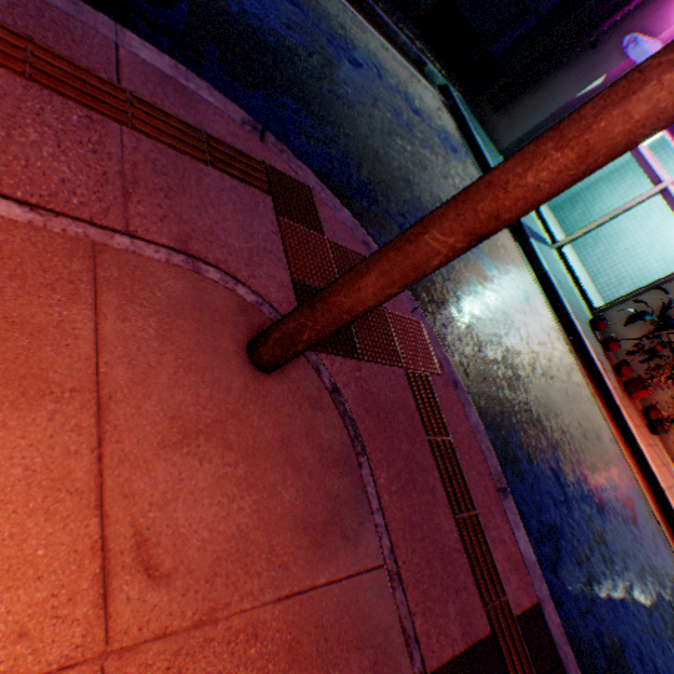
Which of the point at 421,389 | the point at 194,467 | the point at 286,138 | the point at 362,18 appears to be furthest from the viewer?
the point at 362,18

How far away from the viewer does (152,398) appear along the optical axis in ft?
6.07

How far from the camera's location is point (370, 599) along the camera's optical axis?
7.33 ft

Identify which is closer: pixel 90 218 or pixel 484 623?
pixel 90 218

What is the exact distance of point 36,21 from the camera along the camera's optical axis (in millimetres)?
2272

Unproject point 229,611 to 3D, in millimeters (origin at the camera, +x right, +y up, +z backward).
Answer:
(-386, -974, -1716)

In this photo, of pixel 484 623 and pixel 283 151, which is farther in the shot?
pixel 283 151

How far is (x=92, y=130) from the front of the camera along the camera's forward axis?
223 cm

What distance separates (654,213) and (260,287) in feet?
45.0

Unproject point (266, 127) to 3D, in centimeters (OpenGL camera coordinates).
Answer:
(-62, 184, -405)

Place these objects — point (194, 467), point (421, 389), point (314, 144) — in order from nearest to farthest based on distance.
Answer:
point (194, 467)
point (421, 389)
point (314, 144)

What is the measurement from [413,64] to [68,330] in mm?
11176

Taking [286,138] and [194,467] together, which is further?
[286,138]

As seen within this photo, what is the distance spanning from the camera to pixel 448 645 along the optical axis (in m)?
2.49

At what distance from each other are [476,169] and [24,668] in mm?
10746

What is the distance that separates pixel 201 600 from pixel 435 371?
8.32 ft

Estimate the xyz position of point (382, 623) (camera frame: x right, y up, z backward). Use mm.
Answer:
(200, -1295, -2227)

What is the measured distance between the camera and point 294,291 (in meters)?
2.87

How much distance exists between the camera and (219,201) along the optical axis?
2725mm

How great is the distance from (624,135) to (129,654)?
2128 mm

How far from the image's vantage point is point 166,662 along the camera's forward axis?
149 cm

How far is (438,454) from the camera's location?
3250 millimetres

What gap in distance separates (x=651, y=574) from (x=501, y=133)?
10223 millimetres
